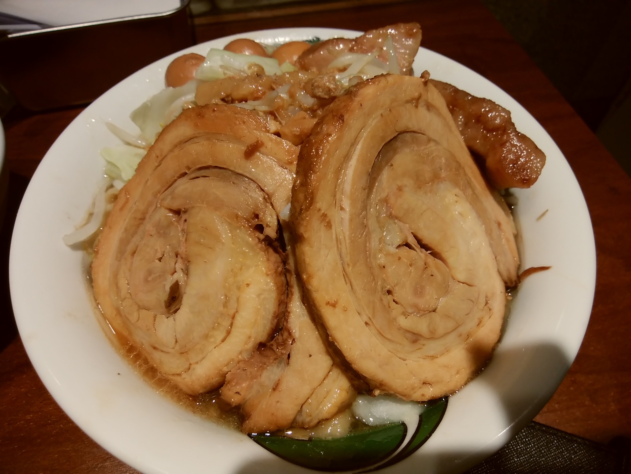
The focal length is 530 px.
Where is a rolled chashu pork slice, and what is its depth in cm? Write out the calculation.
Pixel: (401, 239)
Edge pixels: (368, 80), (434, 396)
Apparent span = √((434 - 368)² + (396 - 80)²) = 323 px
Actual span ≈ 11.0 cm
Depth = focal length × actual span / apparent span = 530 × 11.0 / 323 = 18.0 cm
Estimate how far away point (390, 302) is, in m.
0.177
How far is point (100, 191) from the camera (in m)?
0.234
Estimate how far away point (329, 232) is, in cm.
16.0
